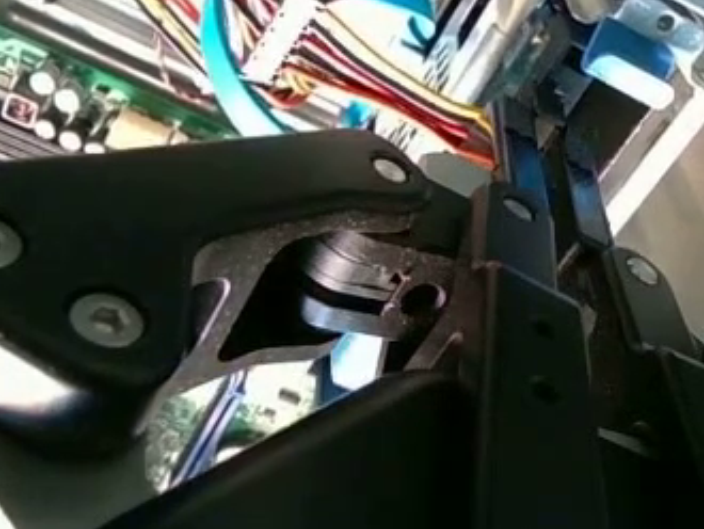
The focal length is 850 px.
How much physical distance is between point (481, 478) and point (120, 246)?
0.131ft

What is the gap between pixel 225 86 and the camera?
0.150m

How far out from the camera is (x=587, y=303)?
12.1cm

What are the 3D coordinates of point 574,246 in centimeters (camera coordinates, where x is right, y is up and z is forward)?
(3.5, 0.3, 13.1)

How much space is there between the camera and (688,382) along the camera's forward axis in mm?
93

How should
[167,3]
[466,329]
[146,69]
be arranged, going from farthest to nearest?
[146,69] → [167,3] → [466,329]

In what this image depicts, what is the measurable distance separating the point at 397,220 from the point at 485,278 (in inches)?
0.75

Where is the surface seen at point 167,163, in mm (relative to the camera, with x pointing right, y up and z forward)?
(-20, 11, 95)

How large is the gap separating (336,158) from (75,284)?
4.2cm

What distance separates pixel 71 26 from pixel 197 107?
50mm

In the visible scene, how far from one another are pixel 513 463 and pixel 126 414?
0.107 feet

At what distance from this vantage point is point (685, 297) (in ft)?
0.757

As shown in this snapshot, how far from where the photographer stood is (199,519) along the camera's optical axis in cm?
6.7

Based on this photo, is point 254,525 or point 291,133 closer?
point 254,525

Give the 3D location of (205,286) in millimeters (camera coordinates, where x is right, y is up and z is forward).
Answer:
(-16, -2, 96)

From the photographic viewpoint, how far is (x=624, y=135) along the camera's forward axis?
15.7 cm

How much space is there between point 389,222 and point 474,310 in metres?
0.022

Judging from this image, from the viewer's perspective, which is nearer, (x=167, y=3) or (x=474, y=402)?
(x=474, y=402)

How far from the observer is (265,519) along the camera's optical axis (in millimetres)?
69

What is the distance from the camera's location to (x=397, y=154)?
0.117 metres

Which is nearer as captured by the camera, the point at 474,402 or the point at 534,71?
the point at 474,402

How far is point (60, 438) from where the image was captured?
74 millimetres

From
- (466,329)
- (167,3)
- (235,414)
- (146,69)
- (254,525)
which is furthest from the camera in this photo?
(235,414)
